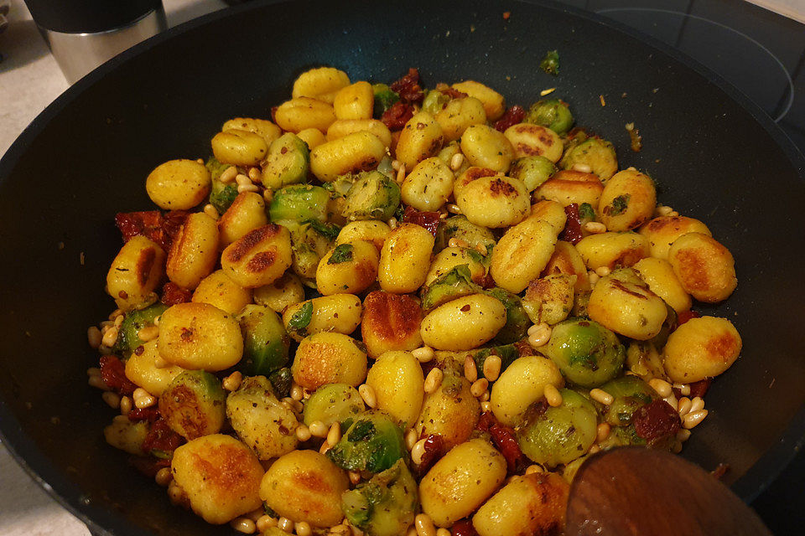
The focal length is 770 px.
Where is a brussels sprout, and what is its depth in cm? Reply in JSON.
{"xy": [585, 352], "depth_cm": 28.1}
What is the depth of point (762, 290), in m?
0.30
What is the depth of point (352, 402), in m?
0.28
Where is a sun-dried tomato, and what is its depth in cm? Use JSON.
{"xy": [501, 439], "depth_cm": 28.0}
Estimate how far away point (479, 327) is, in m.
0.28
